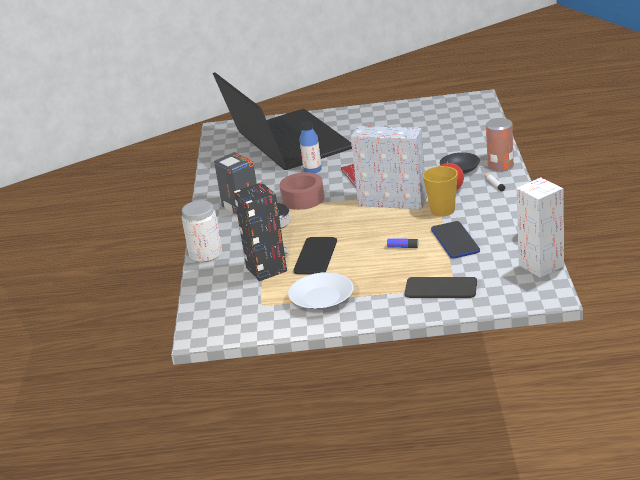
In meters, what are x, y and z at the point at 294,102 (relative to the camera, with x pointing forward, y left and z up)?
(5.616, 0.120, 0.648)

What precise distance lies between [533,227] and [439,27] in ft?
12.053

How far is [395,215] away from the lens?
9.436ft

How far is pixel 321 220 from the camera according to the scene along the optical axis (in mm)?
2896

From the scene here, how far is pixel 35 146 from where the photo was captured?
16.996 feet

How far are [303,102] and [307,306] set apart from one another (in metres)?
3.157

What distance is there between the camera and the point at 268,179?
3120 millimetres

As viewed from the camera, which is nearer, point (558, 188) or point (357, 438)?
point (558, 188)

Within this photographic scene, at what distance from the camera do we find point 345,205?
116.07 inches

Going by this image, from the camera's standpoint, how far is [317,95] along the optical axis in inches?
222.72

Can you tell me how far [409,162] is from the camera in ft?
9.284

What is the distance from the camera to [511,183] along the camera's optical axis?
295.0 cm

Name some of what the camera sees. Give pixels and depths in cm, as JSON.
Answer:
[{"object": "bottle", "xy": [310, 148], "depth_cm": 308.3}]

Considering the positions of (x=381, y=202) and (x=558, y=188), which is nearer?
(x=558, y=188)

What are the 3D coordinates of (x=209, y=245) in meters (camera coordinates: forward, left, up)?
(2.762, 0.256, -0.013)

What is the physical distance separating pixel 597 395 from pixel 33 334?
6.290ft

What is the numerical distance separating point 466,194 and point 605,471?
890 mm

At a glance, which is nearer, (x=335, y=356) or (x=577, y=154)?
(x=335, y=356)
